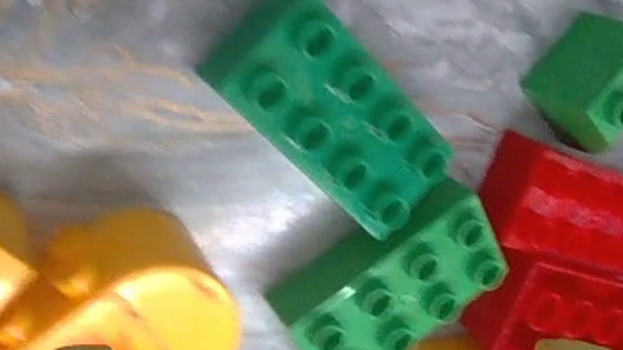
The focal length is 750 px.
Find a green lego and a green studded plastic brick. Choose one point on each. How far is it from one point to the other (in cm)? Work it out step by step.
Green lego: at (599, 75), depth ≈ 21.0 cm
Green studded plastic brick: at (290, 69), depth ≈ 17.3 cm
Offset across the image ≈ 8.6 cm
Depth offset = 21.0 - 17.3 = 3.7 cm
Straight-line distance = √(offset across the image² + depth offset²) = √(8.6² + 3.7²) = 9.4 cm
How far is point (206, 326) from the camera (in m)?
0.167
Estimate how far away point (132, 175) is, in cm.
18.4
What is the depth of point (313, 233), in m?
0.211
